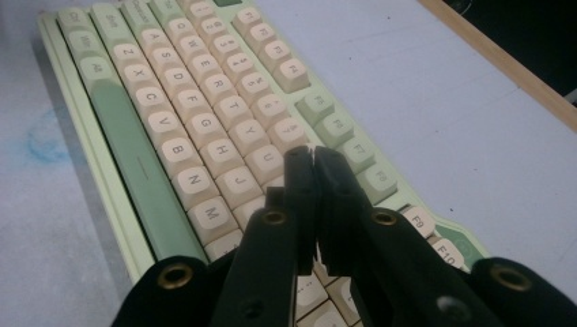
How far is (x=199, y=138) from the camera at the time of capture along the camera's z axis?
0.500 feet

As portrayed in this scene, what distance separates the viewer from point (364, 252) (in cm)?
7.0

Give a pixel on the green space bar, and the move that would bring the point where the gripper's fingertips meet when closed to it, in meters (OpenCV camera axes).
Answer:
(129, 147), offset (-0.085, -0.016, 0.029)

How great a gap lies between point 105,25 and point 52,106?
5.9 cm

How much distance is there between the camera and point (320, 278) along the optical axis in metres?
0.126

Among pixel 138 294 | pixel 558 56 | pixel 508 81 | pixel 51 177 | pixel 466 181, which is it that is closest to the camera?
pixel 138 294

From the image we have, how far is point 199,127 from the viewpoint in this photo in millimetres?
154

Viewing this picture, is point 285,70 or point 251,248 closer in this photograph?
point 251,248

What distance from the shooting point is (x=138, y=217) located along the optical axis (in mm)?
133

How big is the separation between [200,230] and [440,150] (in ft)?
0.635

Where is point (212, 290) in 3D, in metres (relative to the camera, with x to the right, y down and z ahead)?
(-0.015, 0.026, 0.061)

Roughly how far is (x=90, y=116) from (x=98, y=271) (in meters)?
0.078

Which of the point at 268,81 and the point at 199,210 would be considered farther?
the point at 268,81

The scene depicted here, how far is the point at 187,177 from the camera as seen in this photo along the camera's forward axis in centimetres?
13.8

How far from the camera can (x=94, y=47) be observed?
0.170 meters

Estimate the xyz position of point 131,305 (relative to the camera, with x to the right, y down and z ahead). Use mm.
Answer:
(-28, 26, 53)

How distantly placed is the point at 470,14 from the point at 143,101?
6.492 ft

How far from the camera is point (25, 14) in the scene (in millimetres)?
209
